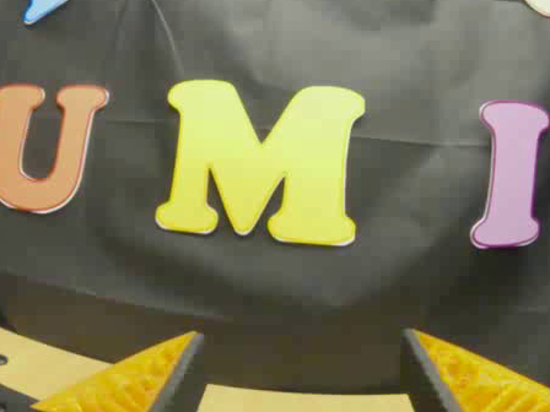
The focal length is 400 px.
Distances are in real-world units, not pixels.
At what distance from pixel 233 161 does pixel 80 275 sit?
0.392 meters

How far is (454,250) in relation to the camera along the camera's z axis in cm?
64.8

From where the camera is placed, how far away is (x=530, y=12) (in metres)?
0.645

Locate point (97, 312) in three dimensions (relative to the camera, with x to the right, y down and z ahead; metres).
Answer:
(-0.350, 0.240, 0.697)

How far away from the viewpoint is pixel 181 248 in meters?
0.674

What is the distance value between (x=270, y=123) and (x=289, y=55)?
151mm

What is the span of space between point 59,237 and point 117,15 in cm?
52.5

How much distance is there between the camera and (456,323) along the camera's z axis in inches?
26.51

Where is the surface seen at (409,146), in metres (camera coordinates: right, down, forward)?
(0.234, -0.116, 0.653)

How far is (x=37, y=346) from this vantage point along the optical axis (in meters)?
0.726

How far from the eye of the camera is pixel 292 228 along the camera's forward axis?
662 mm

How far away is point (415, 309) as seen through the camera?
665 millimetres

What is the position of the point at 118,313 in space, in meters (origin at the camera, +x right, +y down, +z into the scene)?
(-0.301, 0.236, 0.692)

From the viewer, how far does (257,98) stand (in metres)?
0.675

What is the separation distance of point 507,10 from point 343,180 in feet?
1.911

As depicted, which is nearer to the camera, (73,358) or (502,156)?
(502,156)

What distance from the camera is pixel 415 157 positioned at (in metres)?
0.652

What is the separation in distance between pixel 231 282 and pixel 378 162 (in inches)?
13.55

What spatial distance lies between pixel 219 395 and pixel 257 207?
16.53 inches
